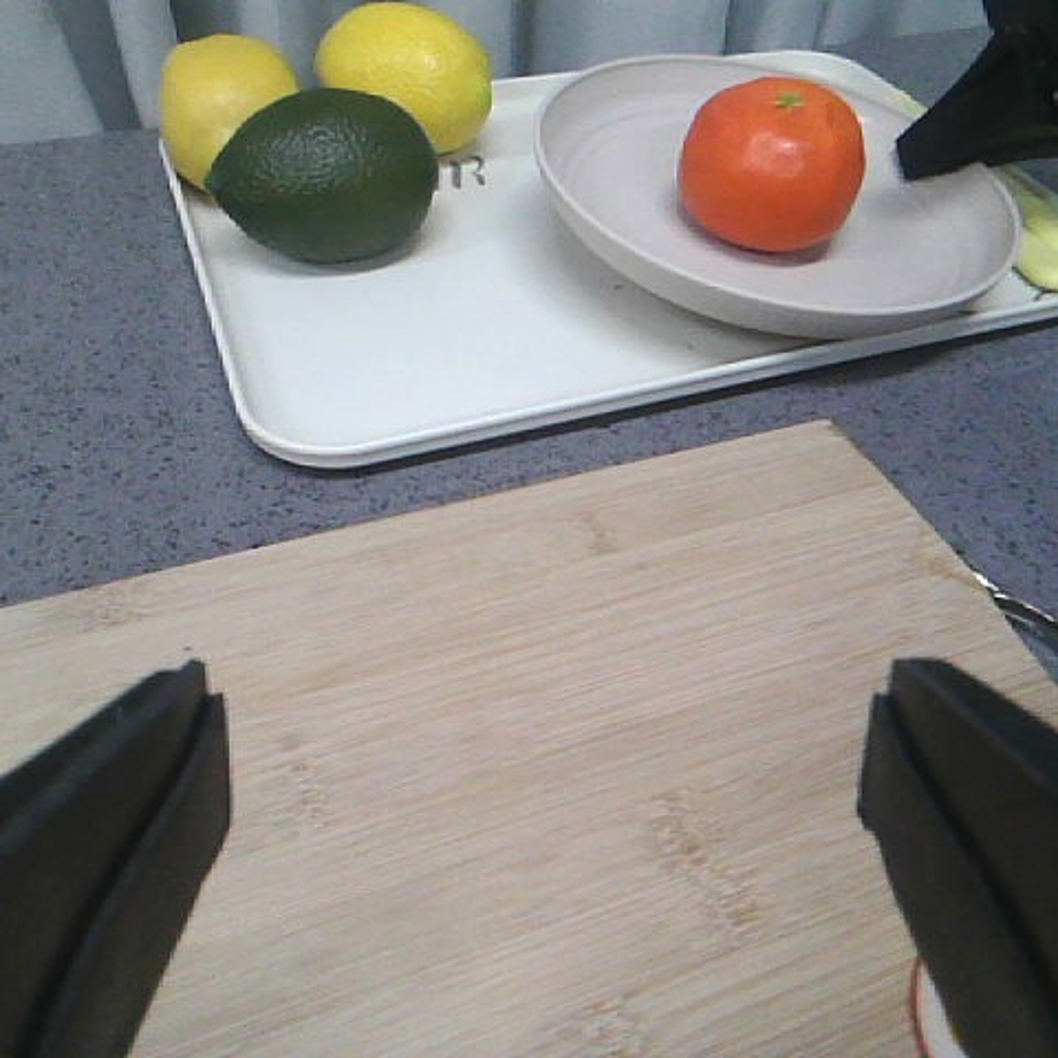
need width of the orange @ [774, 148]
Use cm. Answer in JSON.
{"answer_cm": 7.1}

